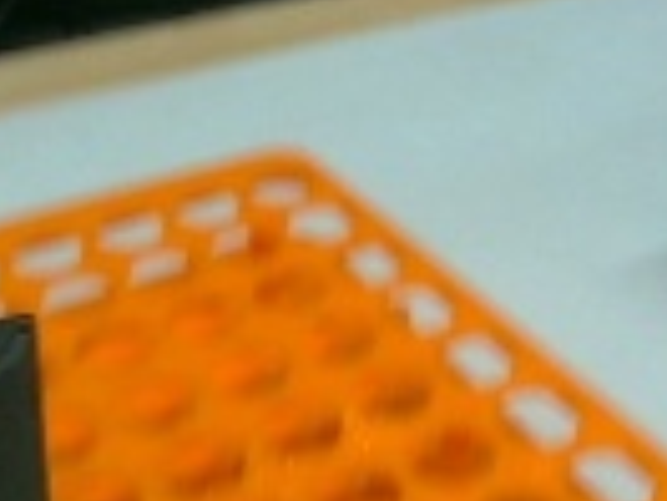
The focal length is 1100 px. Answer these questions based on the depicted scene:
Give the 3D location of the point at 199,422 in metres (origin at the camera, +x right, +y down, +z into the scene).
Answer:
(-0.028, 0.036, 0.229)

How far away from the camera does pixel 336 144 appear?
1.421ft

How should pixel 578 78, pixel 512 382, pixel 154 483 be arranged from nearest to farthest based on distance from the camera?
pixel 154 483 < pixel 512 382 < pixel 578 78

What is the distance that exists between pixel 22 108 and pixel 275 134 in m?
0.11

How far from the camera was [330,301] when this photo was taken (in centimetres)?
26.5

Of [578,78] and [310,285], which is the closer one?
[310,285]

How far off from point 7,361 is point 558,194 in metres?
0.33

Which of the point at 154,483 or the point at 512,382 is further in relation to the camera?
the point at 512,382

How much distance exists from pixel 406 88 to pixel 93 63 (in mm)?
161

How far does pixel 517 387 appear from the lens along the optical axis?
0.786 ft

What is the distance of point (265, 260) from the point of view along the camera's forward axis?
28.9 cm

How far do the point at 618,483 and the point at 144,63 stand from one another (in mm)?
358

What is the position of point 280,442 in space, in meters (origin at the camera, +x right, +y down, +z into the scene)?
(-0.011, 0.040, 0.225)

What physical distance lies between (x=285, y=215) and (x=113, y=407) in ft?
0.28

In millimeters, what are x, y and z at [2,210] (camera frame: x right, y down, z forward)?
(-116, -14, 392)

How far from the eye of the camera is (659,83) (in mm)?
481

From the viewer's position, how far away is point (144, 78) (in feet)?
1.71

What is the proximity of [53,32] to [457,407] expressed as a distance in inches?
78.36

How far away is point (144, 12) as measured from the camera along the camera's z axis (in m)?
2.18

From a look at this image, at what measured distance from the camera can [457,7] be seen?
60.1 cm

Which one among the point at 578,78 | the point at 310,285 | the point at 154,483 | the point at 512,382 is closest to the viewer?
the point at 154,483

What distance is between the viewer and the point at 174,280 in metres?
0.27

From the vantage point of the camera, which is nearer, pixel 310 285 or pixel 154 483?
pixel 154 483
